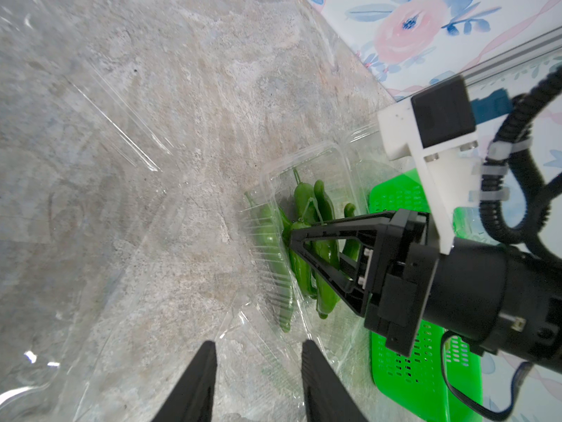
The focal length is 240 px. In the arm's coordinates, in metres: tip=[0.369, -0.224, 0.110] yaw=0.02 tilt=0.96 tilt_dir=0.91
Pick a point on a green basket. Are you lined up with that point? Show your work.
Green basket: pixel (409, 378)
Where the gripper would land, going straight down: (167, 316)
Offset right in the image ~ 0.292 m
Offset up in the image ~ -0.096 m
Image right, in the arm's axes = (cos(yaw), sin(yaw)) = (cos(0.02), sin(0.02)) = (1.000, 0.020)
Image up, in the arm's axes = (-sin(yaw), cos(yaw)) = (-0.020, 1.000)
Move = offset right * image right + offset up * image up = 0.292 * (1.000, 0.020) + (-0.096) * (-0.020, 1.000) = (0.294, -0.090) m
Goal = tip + move = (0.369, -0.224) + (0.294, -0.090) = (0.663, -0.314) m
Length of the move = sqrt(0.294**2 + (-0.090)**2) = 0.307 m
Lined up (within 0.02 m)? 0.307 >= 0.02, so no
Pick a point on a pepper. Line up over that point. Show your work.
Pepper: pixel (324, 247)
Where the gripper would land, going straight down: (167, 316)
Offset right in the image ~ 0.114 m
Offset up in the image ~ 0.048 m
Image right, in the arm's axes = (cos(yaw), sin(yaw)) = (cos(0.02), sin(0.02)) = (1.000, 0.020)
Image up, in the arm's axes = (-sin(yaw), cos(yaw)) = (-0.020, 1.000)
Move = offset right * image right + offset up * image up = 0.114 * (1.000, 0.020) + 0.048 * (-0.020, 1.000) = (0.113, 0.050) m
Goal = tip + move = (0.369, -0.224) + (0.113, 0.050) = (0.482, -0.174) m
Length of the move = sqrt(0.113**2 + 0.050**2) = 0.124 m
Already lined up (within 0.02 m)? 0.124 >= 0.02, so no
